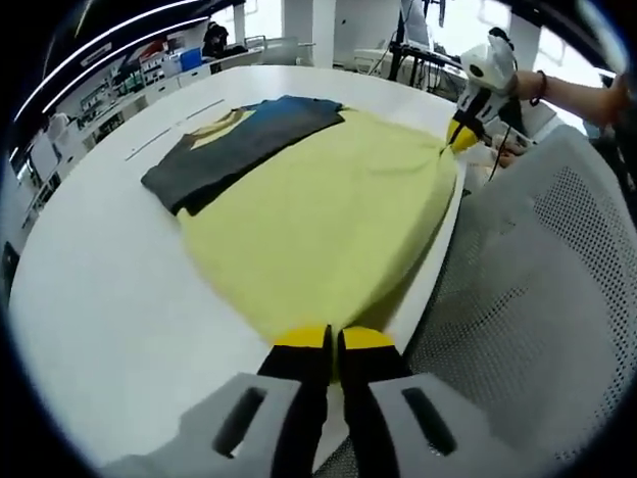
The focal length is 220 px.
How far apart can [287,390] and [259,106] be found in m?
0.438

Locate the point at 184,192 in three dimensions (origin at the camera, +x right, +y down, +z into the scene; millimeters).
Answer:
(-153, -51, 206)

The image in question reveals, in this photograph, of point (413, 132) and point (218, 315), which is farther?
point (413, 132)

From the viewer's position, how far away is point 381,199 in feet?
0.618

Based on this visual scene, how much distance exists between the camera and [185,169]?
0.240 metres

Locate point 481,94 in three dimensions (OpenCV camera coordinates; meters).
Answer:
(0.237, -0.214, 0.195)

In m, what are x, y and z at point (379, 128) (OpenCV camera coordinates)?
(0.092, -0.171, 0.294)

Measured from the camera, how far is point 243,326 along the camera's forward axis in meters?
0.138

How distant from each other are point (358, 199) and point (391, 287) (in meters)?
0.084

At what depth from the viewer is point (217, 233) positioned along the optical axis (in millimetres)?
175

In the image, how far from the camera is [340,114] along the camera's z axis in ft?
1.043

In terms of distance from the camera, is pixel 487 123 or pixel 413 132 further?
pixel 413 132

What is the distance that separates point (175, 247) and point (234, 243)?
0.071 metres

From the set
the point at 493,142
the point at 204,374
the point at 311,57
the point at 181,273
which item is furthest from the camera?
the point at 311,57

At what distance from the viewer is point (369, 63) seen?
2143 millimetres

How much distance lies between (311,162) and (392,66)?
879mm

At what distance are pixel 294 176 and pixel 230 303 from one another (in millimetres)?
141

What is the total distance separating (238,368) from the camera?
0.394 ft

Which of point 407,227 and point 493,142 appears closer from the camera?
point 407,227

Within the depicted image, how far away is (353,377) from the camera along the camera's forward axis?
67 millimetres

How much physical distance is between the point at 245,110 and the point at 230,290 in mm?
360

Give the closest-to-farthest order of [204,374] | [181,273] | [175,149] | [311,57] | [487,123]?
1. [204,374]
2. [181,273]
3. [487,123]
4. [175,149]
5. [311,57]

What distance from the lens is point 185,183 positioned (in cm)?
21.7
